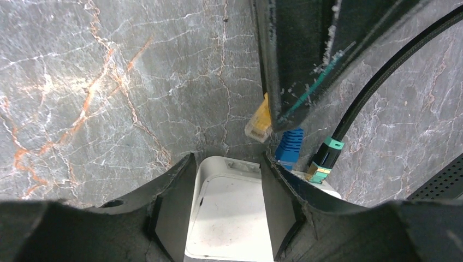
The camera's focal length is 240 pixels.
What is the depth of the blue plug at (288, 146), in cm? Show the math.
Actual size ≈ 1.3 cm
Opposite edges: (279, 143), (299, 151)
Apparent size = √((299 − 279)² + (151 − 143)²) = 22 px
Distance from the camera = focal length × actual size / apparent size = 240 × 1.3 / 22 = 14.2 cm
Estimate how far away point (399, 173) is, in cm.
20.4
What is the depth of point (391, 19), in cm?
8.3
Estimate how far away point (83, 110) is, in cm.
13.2
